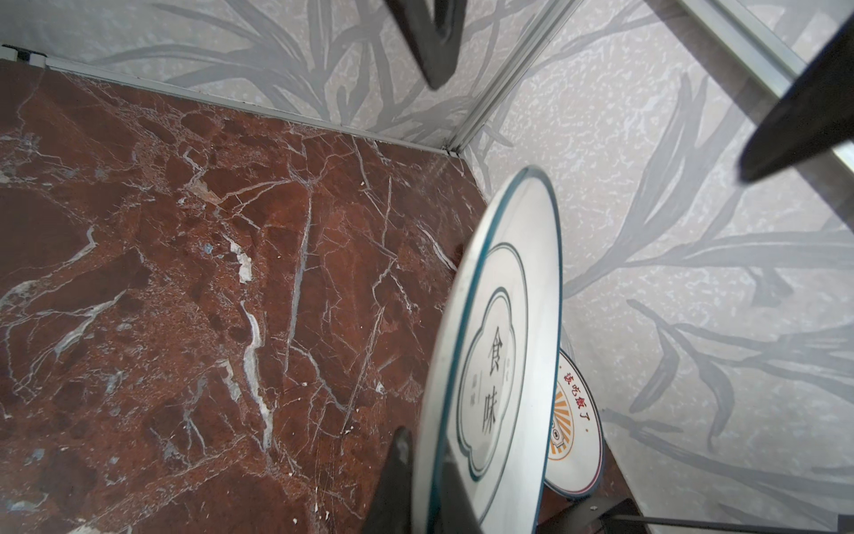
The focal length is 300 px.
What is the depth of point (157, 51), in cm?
38.9
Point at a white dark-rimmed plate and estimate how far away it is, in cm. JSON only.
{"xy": [576, 451], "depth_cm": 42.7}
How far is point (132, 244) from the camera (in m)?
0.267
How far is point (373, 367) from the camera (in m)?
0.334
